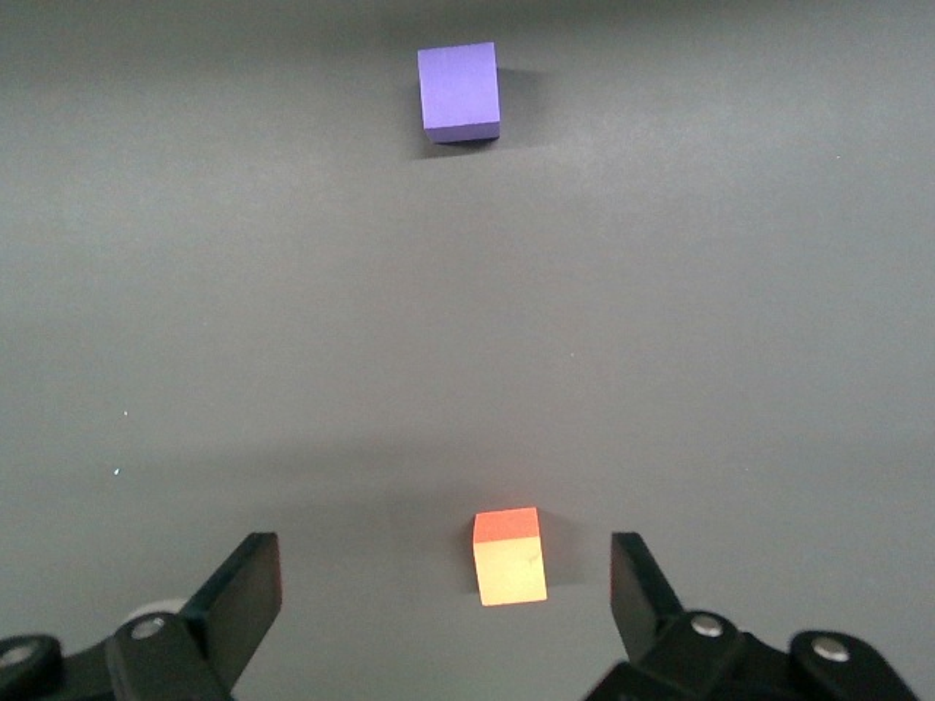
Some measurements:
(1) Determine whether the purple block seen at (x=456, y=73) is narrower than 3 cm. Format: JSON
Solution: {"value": false}
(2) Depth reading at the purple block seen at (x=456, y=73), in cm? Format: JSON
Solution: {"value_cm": 46.9}
